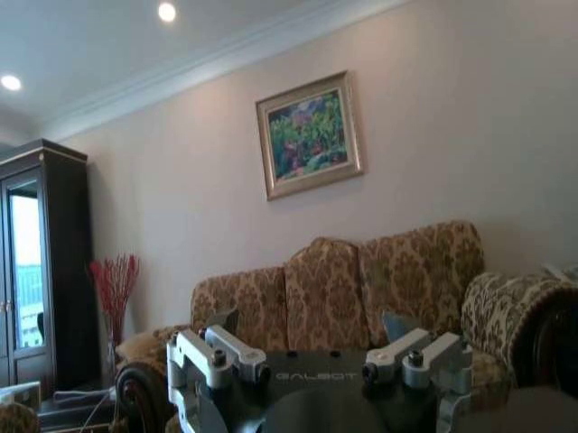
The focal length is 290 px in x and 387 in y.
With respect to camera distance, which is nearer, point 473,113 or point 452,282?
point 452,282

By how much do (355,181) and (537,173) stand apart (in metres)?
1.242

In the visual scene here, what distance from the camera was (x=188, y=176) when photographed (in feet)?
8.670

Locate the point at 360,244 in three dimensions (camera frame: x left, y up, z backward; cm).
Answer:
(-47.8, -12.4, -203.9)

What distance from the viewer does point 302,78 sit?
8.092ft

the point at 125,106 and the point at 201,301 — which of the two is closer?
the point at 201,301

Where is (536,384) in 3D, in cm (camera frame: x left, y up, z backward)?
(-97.1, -48.8, -115.7)

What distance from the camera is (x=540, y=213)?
200.2cm

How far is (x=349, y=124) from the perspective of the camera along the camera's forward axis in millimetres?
2342

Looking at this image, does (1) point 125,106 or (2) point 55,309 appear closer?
(2) point 55,309

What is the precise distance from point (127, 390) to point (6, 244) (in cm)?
188.5

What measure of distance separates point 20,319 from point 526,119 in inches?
162.11

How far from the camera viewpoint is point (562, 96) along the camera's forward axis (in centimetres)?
202.5

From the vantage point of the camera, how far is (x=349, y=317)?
6.271ft

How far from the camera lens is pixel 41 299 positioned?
2.418 m

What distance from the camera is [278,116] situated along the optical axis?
8.099 ft

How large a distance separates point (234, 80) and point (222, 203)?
825 millimetres

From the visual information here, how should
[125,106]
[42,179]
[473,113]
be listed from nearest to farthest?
[473,113] < [42,179] < [125,106]

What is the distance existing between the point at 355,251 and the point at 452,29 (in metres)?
1.481

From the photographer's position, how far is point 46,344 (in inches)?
92.47

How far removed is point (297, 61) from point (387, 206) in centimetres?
118.0

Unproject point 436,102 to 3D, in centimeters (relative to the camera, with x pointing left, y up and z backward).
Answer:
(-109.4, 67.3, -221.3)

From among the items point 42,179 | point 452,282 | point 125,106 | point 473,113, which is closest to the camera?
point 452,282
